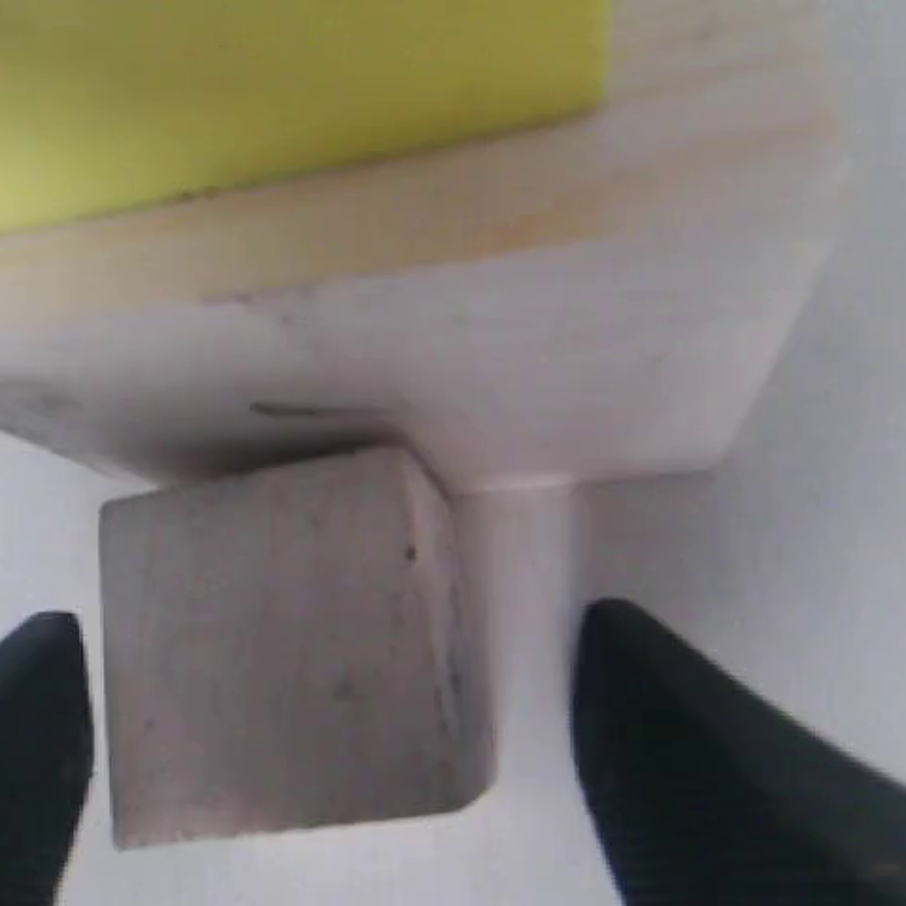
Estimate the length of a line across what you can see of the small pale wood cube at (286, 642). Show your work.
Physical span ≈ 3.9 cm
Edge pixels: (268, 470), (307, 825)
Span in the image = √((307 − 268)² + (825 − 470)²) = 357 px
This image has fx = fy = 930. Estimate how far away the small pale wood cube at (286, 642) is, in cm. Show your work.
Distance from the camera = focal length × physical span ÷ span in the image = 930 × 3.9 ÷ 357 = 10.2 cm
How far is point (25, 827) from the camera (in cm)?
9.7
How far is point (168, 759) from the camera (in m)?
0.105
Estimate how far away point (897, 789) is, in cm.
7.6
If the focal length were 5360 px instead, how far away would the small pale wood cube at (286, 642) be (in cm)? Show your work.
Distance from the camera = focal length × physical span ÷ span in the image = 5360 × 3.9 ÷ 357 = 58.6 cm
